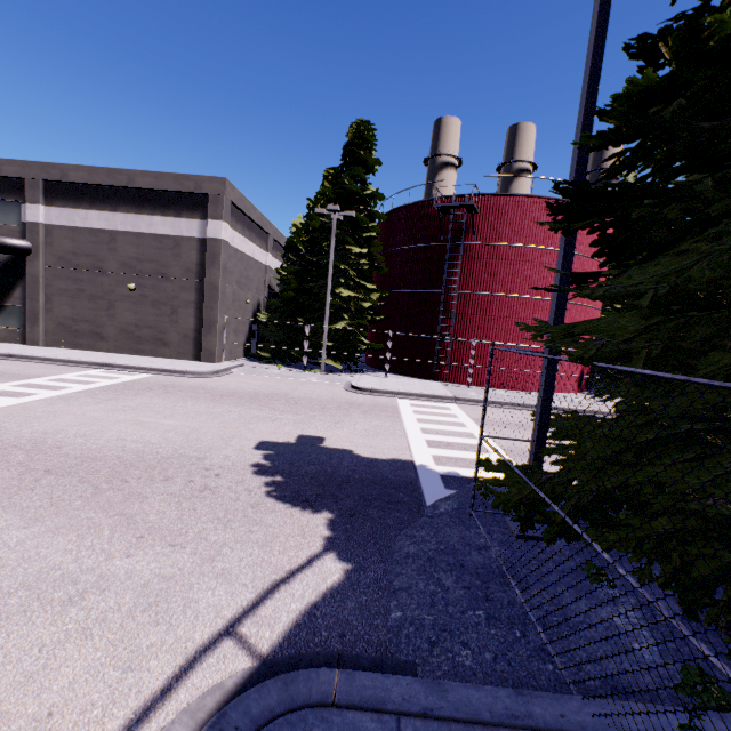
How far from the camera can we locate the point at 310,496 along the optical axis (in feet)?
23.2

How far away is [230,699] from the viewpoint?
3139mm

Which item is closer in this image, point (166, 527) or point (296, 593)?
point (296, 593)

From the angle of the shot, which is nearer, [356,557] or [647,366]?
[647,366]

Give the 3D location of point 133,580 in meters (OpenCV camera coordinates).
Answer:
(-2.85, 2.64, 4.48)

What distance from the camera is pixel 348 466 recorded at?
344 inches

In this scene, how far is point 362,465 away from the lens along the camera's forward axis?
8898 millimetres

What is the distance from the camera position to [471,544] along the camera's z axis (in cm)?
576

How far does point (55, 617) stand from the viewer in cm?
387

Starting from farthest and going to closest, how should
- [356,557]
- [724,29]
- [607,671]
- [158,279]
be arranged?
1. [158,279]
2. [356,557]
3. [607,671]
4. [724,29]

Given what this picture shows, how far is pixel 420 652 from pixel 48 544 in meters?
5.09

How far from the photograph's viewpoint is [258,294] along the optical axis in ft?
97.2

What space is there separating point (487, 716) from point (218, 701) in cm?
225

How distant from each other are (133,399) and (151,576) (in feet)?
34.0

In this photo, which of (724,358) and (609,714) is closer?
(609,714)

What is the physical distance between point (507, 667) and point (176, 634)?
340 cm

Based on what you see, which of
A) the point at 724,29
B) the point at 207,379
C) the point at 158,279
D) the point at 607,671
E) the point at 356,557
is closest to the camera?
the point at 724,29

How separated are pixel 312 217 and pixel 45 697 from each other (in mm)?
29718

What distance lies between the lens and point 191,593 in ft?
14.3

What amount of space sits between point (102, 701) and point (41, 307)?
27.0 m

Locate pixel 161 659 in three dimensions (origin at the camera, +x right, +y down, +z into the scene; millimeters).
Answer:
(-1960, 2827, 3514)

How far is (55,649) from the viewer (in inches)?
138

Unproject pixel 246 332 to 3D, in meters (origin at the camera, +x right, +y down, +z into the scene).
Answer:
(-9.03, -2.46, 27.64)
